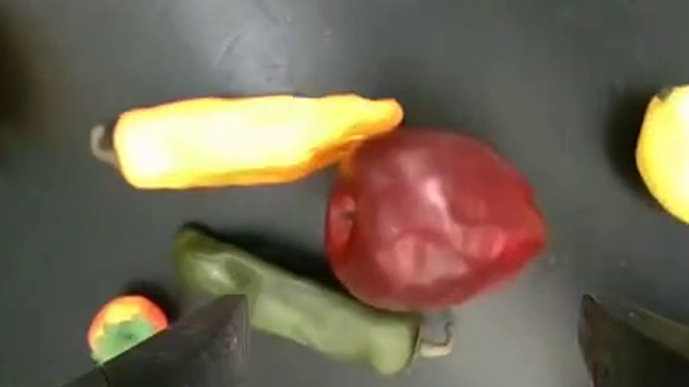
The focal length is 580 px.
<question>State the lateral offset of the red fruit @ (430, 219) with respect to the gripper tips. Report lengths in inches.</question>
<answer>right 0.4</answer>
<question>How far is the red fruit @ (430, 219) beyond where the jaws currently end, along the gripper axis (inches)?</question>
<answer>4.3</answer>
